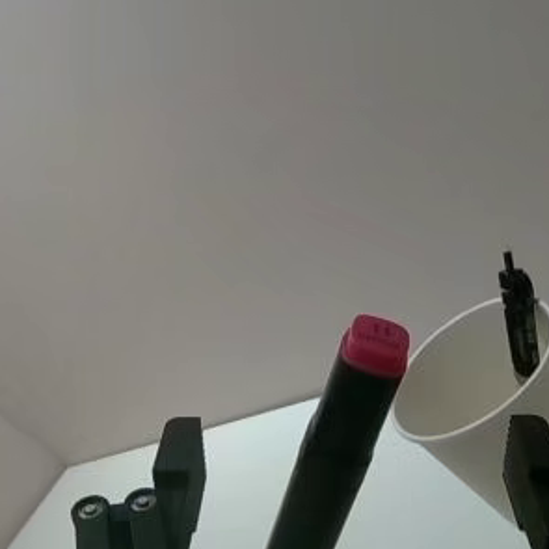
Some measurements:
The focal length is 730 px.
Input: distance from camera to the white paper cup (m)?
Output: 0.370 metres.
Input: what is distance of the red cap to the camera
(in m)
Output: 0.143 metres.
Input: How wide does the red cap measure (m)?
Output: 0.013 metres.
